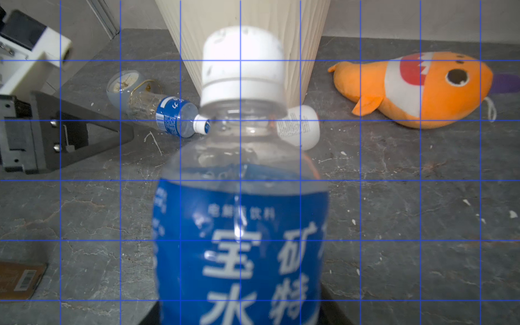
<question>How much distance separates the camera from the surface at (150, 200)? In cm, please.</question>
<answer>29.3 cm.</answer>
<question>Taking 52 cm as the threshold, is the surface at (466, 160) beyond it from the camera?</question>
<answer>No.</answer>
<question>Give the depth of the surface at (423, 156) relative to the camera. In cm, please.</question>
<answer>30.7 cm.</answer>
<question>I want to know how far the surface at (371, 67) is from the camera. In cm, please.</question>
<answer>31.9 cm.</answer>
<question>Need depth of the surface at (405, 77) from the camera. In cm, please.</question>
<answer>28.0 cm.</answer>
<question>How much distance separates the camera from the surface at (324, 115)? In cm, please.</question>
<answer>36.0 cm.</answer>
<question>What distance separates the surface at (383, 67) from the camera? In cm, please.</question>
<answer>30.5 cm.</answer>
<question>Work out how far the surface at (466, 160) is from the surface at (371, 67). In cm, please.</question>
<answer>19.1 cm.</answer>
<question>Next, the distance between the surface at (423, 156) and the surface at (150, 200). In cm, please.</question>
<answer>43.7 cm.</answer>
